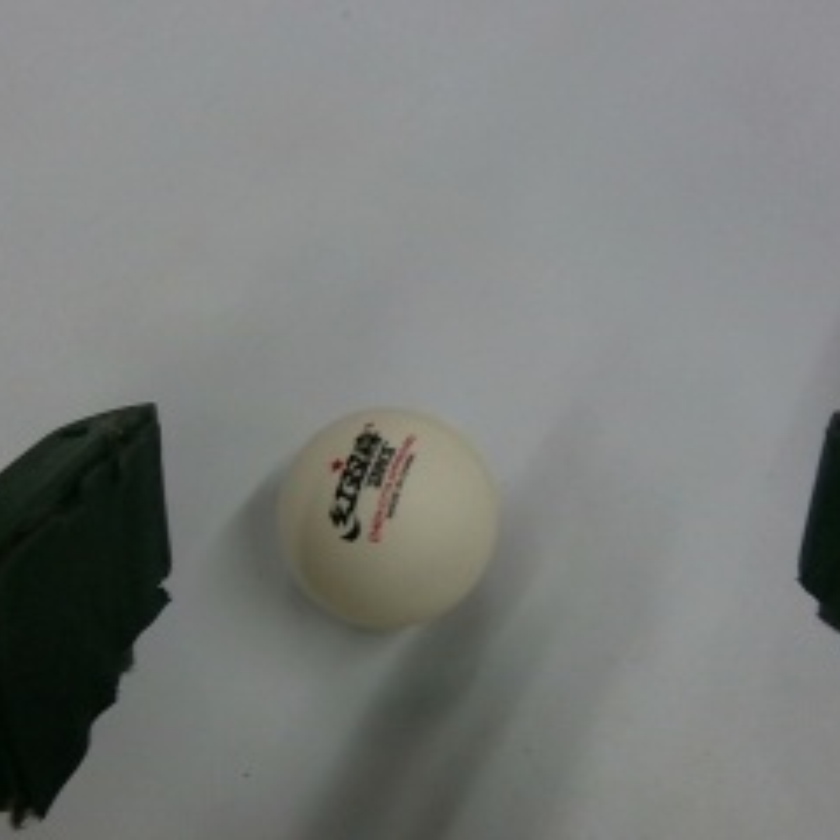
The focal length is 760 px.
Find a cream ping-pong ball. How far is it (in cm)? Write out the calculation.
Position in the image: (386, 498)
Edges: (388, 411), (388, 628)
Span in pixels = 628 − 411 = 217 px
Real span ≈ 3.7 cm
Depth = focal length × real span ÷ span in pixels = 760 × 3.7 ÷ 217 = 13.0 cm
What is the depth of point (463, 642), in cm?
15.0
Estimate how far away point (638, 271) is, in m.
0.200
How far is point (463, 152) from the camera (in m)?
0.213
